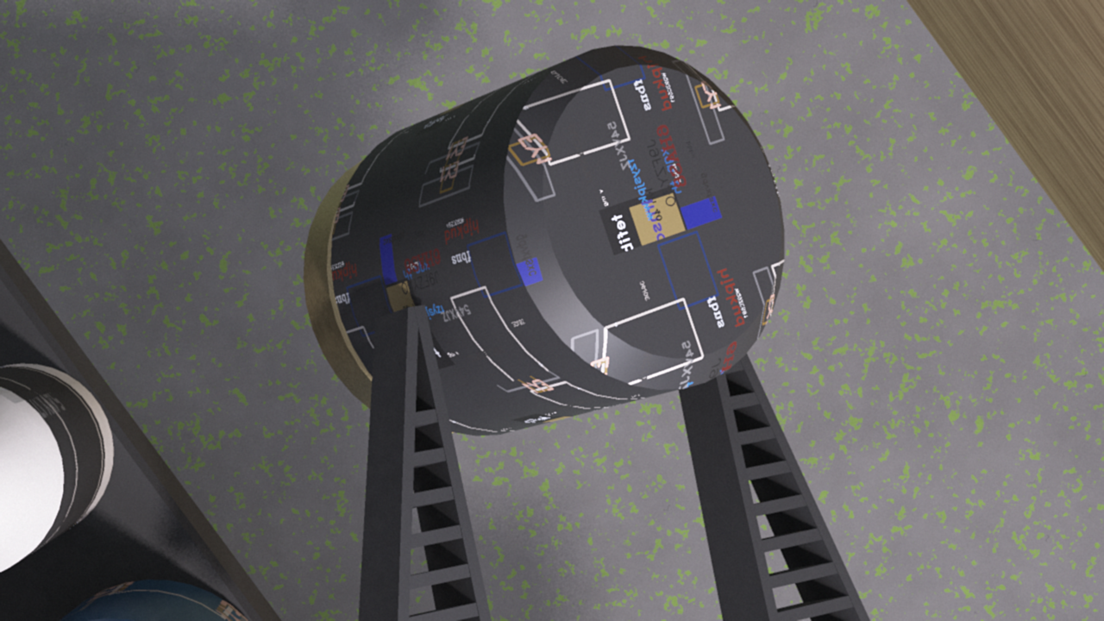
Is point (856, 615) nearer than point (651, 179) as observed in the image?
No

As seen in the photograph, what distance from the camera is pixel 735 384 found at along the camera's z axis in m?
0.704

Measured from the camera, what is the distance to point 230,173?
4.718 feet

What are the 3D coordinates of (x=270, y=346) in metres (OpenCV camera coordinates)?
(-0.140, 0.018, 1.441)

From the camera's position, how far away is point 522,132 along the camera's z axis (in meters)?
0.627

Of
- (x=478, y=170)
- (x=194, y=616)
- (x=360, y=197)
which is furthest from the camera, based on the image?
(x=194, y=616)

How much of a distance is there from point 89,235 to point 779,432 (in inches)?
31.21

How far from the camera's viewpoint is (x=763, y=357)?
56.73 inches

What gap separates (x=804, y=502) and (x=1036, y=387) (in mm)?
760

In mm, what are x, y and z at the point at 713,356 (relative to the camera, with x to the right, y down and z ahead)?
(36, 10, 642)

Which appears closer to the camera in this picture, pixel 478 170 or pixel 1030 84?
pixel 478 170

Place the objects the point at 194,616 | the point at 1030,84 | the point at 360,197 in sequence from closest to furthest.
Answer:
the point at 360,197, the point at 194,616, the point at 1030,84

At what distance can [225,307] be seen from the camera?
1440 millimetres

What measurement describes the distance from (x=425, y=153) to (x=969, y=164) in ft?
2.673

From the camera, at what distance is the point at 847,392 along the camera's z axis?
1.441 m

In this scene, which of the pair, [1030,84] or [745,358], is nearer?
[745,358]

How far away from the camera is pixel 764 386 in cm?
144.1

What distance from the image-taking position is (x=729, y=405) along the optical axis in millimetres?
695

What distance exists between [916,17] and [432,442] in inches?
32.77

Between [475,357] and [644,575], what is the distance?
0.806 meters

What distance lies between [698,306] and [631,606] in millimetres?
818

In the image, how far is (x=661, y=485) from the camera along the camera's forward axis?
4.734 ft

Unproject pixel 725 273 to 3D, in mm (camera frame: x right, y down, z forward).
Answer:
(39, -8, 647)
